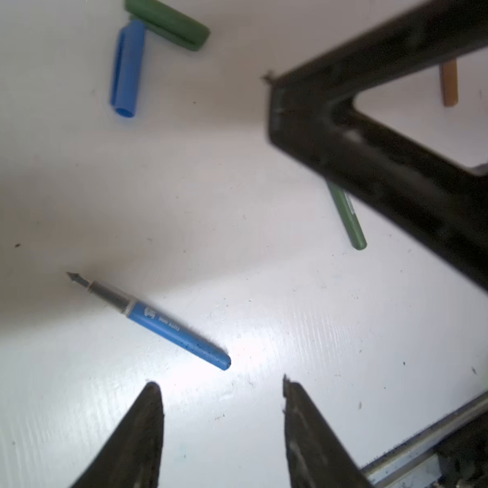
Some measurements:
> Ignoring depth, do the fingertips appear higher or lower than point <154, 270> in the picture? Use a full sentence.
In the picture, the fingertips appear lower than point <154, 270>.
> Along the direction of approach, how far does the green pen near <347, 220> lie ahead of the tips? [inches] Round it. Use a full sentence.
In the gripper's forward direction, the gap from the tips to the green pen near <347, 220> measures 6 in.
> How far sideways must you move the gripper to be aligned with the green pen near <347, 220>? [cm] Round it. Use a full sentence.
With respect to the gripper tips, the lateral displacement of the green pen near <347, 220> is 11 cm to the right.
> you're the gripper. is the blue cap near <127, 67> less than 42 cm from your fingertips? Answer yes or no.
yes
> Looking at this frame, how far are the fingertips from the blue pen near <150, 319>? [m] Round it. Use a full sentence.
The separation between the fingertips and the blue pen near <150, 319> measures 0.10 m.
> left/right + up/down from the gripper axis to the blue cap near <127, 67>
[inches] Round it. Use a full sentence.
The sideways and vertical offset from the gripper's axis to the blue cap near <127, 67> is 2 in to the left and 4 in up.
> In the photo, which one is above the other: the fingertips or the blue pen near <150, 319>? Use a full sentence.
In the photo, the blue pen near <150, 319> is above the fingertips.
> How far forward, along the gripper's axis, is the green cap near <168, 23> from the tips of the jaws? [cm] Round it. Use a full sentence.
Depth-wise, along the approach, the green cap near <168, 23> lies in front of the fingers by 17 cm.
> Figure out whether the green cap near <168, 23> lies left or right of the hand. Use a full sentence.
Relative to the gripper, the green cap near <168, 23> is on the left.
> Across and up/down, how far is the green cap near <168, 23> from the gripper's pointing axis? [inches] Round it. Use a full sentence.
To center the green cap near <168, 23> on the tool axis, the gripper moves 1 in to the left and 5 in up.
